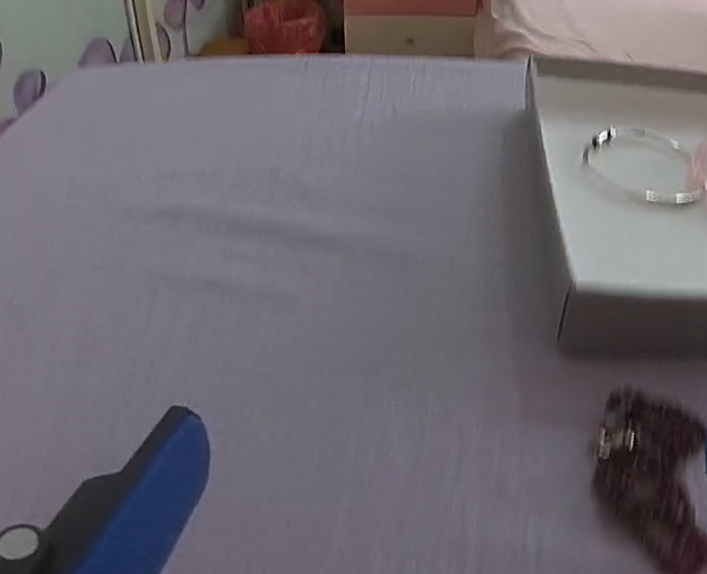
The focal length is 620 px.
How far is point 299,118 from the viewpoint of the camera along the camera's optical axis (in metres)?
0.371

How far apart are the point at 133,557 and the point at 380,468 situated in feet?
0.403

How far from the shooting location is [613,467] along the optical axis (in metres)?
0.183

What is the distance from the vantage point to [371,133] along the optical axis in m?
0.351

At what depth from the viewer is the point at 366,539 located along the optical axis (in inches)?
7.01

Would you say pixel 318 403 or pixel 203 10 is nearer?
pixel 318 403

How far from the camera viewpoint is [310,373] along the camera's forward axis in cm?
22.7

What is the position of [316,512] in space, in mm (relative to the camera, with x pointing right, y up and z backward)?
(-13, -71, -186)

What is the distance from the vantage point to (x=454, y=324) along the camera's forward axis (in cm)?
23.9

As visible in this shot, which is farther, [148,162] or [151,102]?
[151,102]

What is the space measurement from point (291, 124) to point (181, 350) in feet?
0.583

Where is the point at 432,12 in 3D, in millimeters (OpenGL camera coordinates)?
(233, 873, -1821)

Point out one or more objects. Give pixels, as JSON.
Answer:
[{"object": "dark red bead necklace", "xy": [649, 489]}]

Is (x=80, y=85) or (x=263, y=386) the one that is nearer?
(x=263, y=386)

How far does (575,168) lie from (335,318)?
0.158 metres

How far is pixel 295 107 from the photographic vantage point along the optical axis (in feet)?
1.249

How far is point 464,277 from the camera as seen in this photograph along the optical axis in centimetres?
25.8

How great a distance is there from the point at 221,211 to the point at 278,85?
0.145 m
